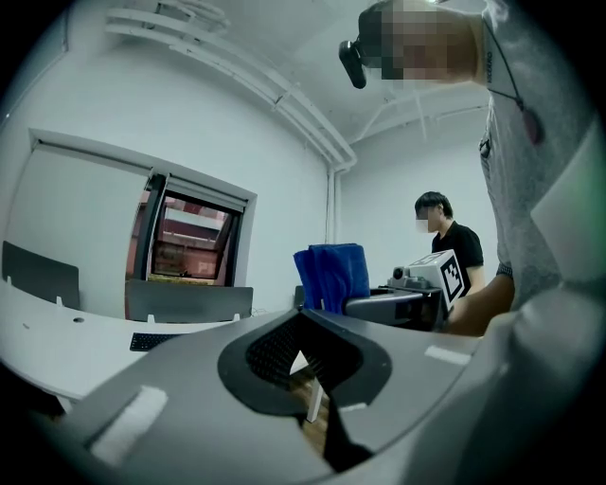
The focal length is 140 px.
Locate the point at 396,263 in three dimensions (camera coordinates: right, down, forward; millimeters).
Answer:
(1136, 273, 1514)

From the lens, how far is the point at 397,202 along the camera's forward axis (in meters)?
1.618

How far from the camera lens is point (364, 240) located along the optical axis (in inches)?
72.27

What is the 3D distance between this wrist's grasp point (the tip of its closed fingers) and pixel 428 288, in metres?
0.162

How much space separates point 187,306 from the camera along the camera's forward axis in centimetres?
68.0

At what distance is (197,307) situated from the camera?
2.375 ft

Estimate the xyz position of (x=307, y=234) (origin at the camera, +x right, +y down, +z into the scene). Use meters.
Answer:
(0.072, -0.076, 1.647)

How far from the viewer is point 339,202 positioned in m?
2.120

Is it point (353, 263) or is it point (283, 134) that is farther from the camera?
point (283, 134)

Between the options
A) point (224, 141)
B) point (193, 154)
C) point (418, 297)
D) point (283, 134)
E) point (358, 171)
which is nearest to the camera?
point (418, 297)

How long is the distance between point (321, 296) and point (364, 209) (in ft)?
6.656

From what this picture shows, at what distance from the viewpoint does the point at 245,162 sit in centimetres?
111.4

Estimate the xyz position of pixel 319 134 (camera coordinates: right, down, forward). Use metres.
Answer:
(0.229, -1.322, 1.518)

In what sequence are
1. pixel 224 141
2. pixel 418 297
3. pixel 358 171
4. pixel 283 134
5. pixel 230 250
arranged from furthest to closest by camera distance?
pixel 358 171
pixel 283 134
pixel 230 250
pixel 224 141
pixel 418 297

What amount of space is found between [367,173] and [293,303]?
2074 mm

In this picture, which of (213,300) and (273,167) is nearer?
(213,300)

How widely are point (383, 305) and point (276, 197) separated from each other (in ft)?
4.432

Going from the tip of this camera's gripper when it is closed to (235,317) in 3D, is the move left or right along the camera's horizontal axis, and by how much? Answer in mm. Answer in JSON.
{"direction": "left", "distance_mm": 471}

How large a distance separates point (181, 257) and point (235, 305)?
830mm

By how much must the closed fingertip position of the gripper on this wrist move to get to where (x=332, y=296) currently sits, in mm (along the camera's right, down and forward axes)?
(26, 5, 34)

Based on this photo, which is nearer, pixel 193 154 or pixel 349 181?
pixel 193 154

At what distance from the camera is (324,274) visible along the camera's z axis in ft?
0.474

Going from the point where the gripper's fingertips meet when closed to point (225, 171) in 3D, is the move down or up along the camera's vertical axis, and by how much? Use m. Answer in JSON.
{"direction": "up", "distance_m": 0.594}

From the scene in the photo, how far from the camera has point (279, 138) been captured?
143.9cm

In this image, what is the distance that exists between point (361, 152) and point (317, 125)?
0.895 m

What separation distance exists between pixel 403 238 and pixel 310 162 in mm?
1561

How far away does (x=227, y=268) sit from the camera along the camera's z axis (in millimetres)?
1248
